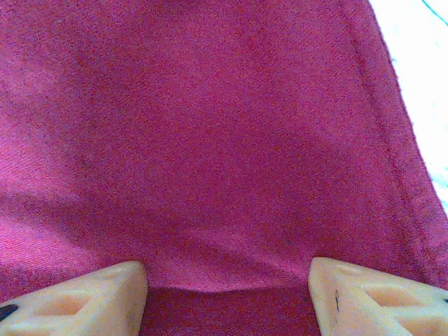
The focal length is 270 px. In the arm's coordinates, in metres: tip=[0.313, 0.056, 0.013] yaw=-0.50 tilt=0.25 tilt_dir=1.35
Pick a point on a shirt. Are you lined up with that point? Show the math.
Shirt: pixel (231, 211)
Where the gripper would land: (229, 271)
Gap right in the picture ≈ 0.001 m
Gap up in the picture ≈ 0.022 m
Picture right, in the arm's axes = (cos(yaw), sin(yaw)) = (cos(-0.50), sin(-0.50)) = (0.878, -0.479)
Picture up, in the arm's axes = (-sin(yaw), cos(yaw)) = (0.479, 0.878)
Move = gap right · picture right + gap up · picture up = 0.001 · (0.878, -0.479) + 0.022 · (0.479, 0.878) = (0.011, 0.019) m
Target = tip + move = (0.313, 0.056) + (0.011, 0.019) = (0.324, 0.075) m
Length of the move = √(0.011² + 0.019²) = 0.022 m
Lined up (within 0.02 m)? 0.022 ≥ 0.02, so no
